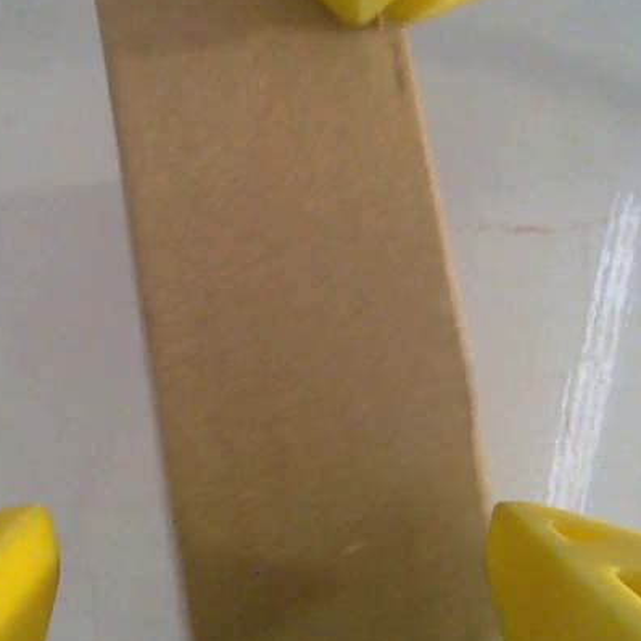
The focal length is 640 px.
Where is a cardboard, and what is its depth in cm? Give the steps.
Location: (300, 310)
Edge pixels: (145, 322), (448, 278)
Apparent size = sqrt((448 - 145)^2 + (322 - 278)^2) = 306 px
Physical size: about 5.0 cm
Distance = focal length * physical size / apparent size = 640 * 5.0 / 306 = 10.5 cm
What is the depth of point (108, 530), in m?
0.268
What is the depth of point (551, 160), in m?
0.263
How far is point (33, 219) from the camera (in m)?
0.283
